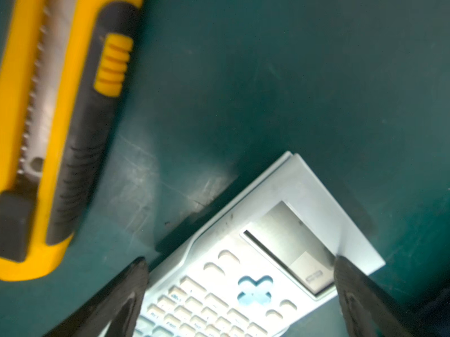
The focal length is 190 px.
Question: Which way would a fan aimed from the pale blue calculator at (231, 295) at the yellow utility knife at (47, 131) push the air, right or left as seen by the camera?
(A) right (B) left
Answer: B

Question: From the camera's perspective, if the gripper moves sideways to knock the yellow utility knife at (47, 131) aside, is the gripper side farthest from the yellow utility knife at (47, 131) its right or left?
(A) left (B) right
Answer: B

